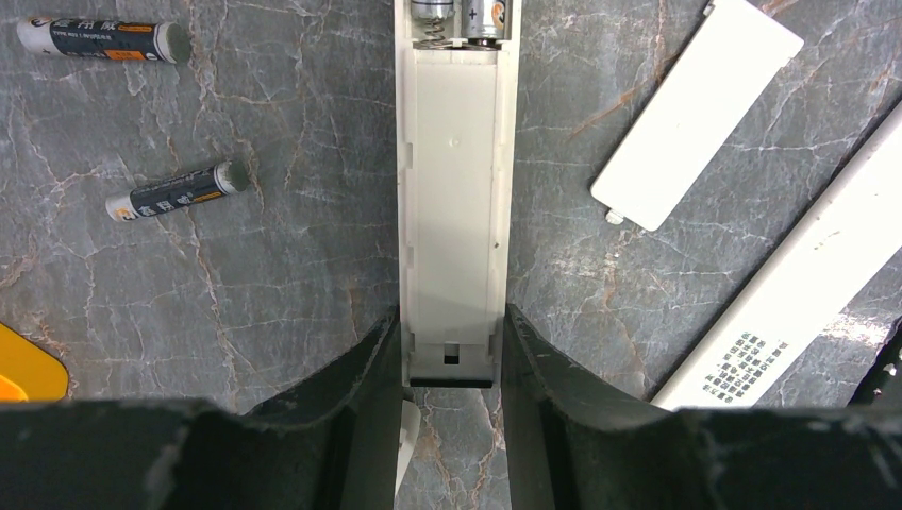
Am I, at my fingertips, closer than 3 inches to the long white printed bar at pixel 740,48? Return a boolean.
=> false
